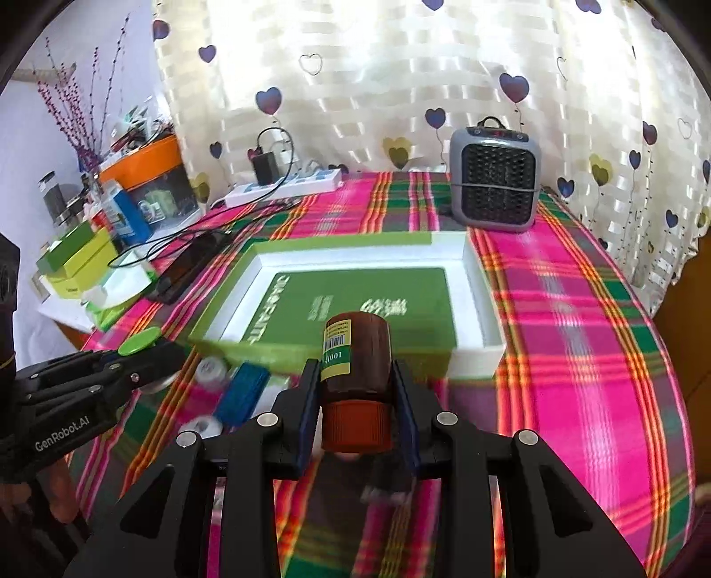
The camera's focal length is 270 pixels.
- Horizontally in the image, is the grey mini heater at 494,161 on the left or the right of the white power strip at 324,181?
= right
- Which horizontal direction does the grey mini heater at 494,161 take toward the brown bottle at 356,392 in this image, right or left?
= left
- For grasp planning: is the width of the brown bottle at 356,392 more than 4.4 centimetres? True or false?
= false
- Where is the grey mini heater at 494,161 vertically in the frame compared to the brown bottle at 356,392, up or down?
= up
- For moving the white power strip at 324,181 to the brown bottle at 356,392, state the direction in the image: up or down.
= down
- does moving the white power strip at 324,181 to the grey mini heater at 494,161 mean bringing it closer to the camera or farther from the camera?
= closer
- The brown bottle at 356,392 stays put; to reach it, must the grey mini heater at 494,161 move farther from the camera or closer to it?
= closer
